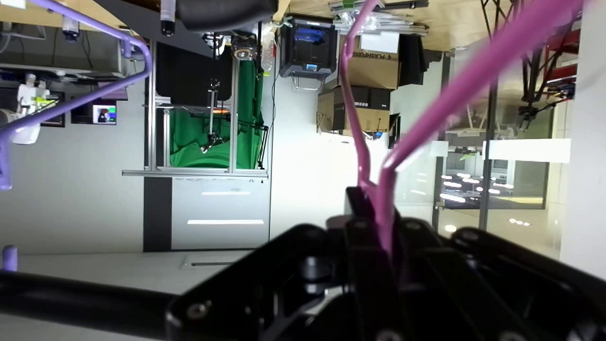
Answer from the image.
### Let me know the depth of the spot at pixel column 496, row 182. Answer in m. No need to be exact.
approximately 3.99 meters

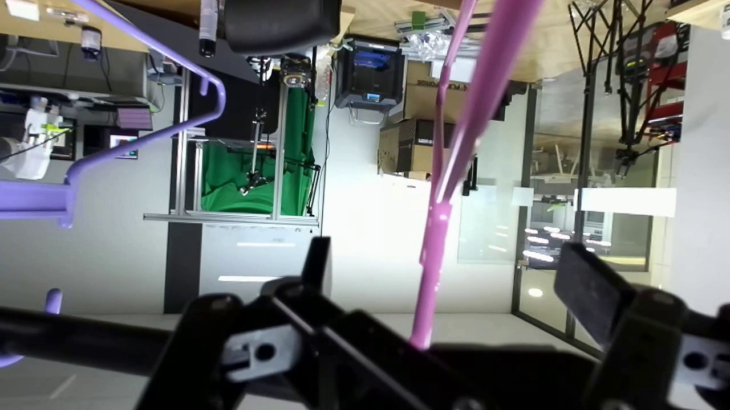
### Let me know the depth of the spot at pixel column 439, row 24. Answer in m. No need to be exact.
approximately 3.19 meters

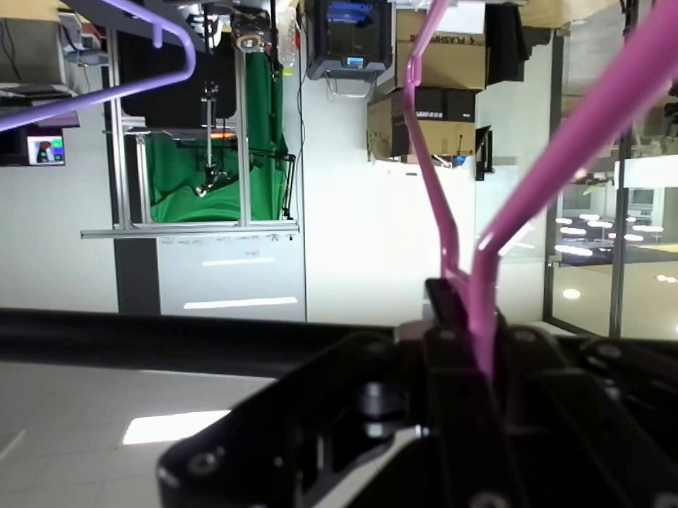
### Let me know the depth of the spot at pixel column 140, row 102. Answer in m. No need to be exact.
approximately 2.47 meters

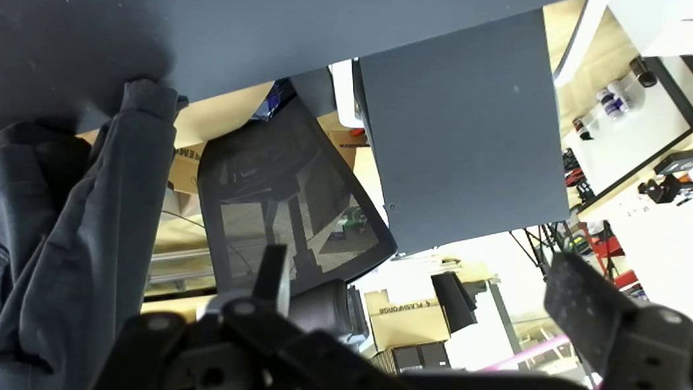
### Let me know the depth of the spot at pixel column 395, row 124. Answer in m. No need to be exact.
approximately 1.12 meters

